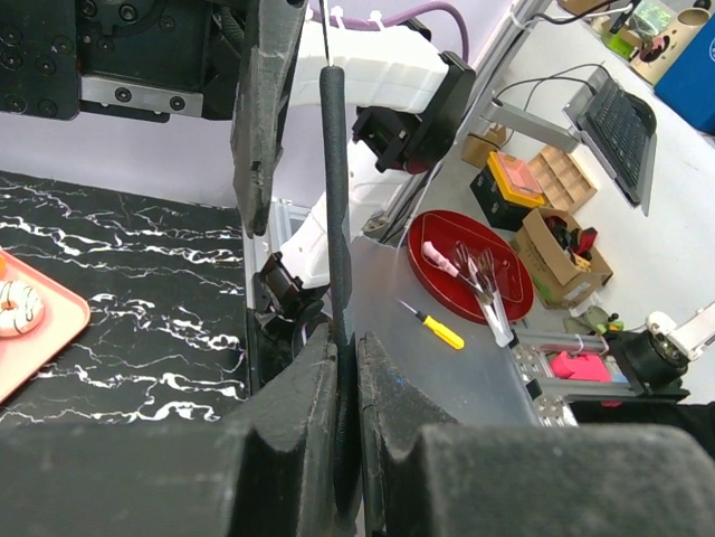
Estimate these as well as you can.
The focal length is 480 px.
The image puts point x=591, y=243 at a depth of 8.3 ft.
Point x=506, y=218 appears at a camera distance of 9.0 ft.
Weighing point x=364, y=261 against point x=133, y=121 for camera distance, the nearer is point x=133, y=121.
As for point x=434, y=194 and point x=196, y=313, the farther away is point x=434, y=194.
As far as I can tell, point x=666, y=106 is 7.6 ft from the camera.
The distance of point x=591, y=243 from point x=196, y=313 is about 7.7 ft.
